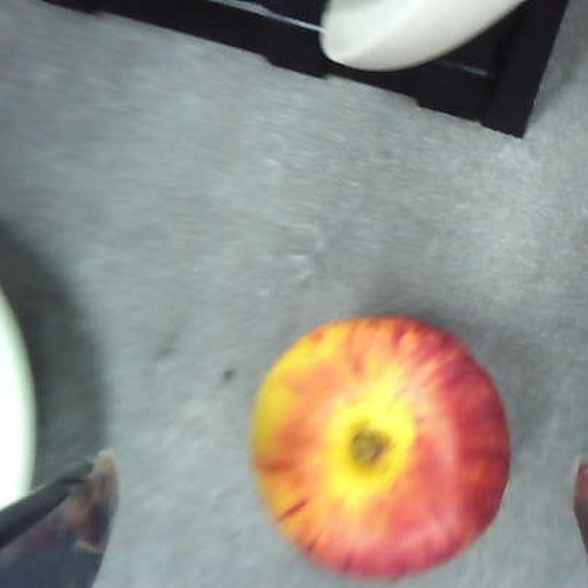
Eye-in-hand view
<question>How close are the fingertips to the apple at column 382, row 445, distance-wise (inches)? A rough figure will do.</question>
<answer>Around 1 in to the apple at column 382, row 445.</answer>
